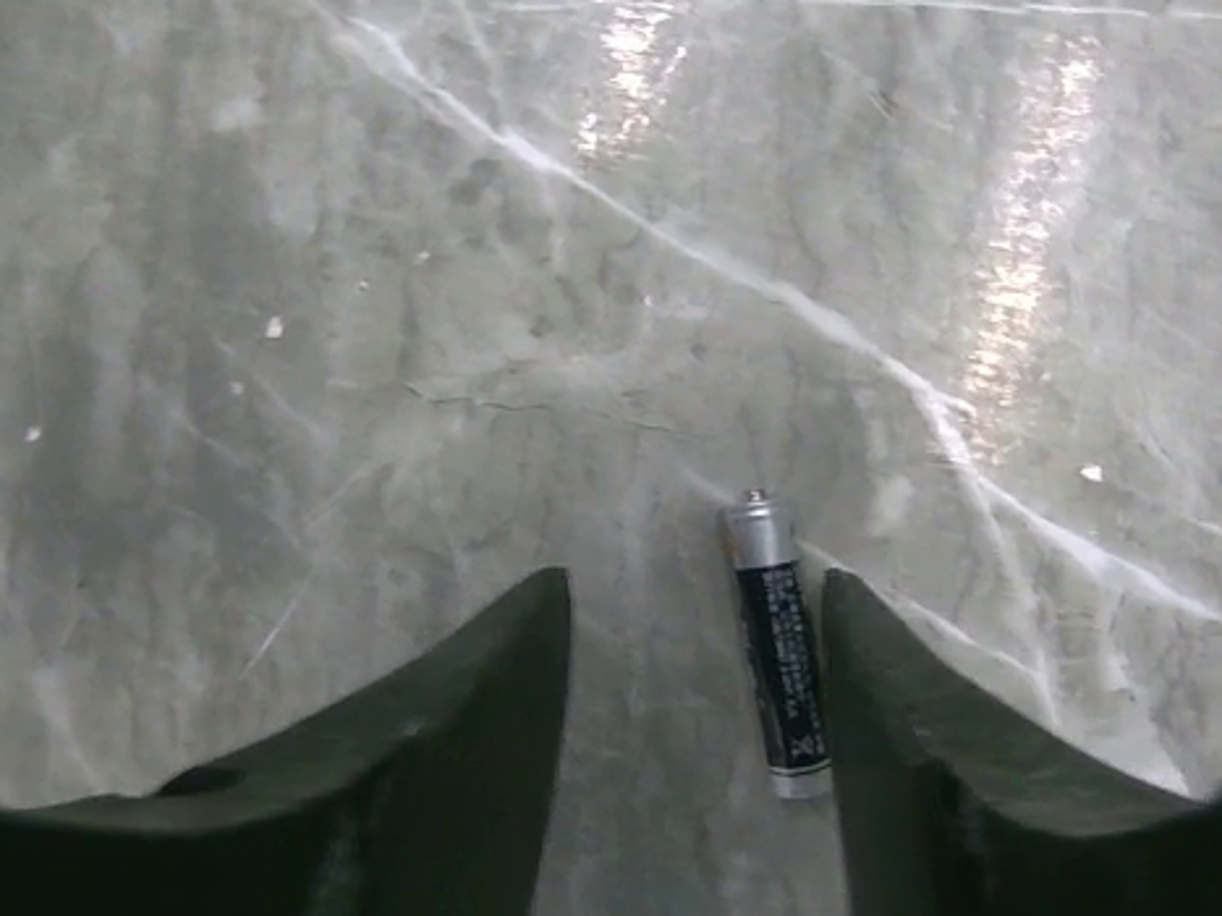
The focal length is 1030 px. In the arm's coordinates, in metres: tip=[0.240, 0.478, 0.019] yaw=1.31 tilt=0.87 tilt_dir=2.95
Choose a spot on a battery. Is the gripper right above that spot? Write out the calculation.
Battery: at (778, 642)
Spot straight below the gripper: (693, 591)
Gap right in the picture ≈ 0.013 m
Gap up in the picture ≈ -0.007 m
Picture right, in the arm's axes = (cos(yaw), sin(yaw)) = (cos(1.31), sin(1.31)) = (0.258, 0.966)
Picture up, in the arm's axes = (-sin(yaw), cos(yaw)) = (-0.966, 0.258)
Move = gap right × picture right + gap up × picture up = 0.013 × (0.258, 0.966) + (-0.007) × (-0.966, 0.258) = (0.010, 0.011) m
Goal = tip + move = (0.240, 0.478) + (0.010, 0.011) = (0.250, 0.489) m
Length of the move = √(0.010² + 0.011²) = 0.015 m
Lined up (within 0.02 m)? 0.015 < 0.02, so yes
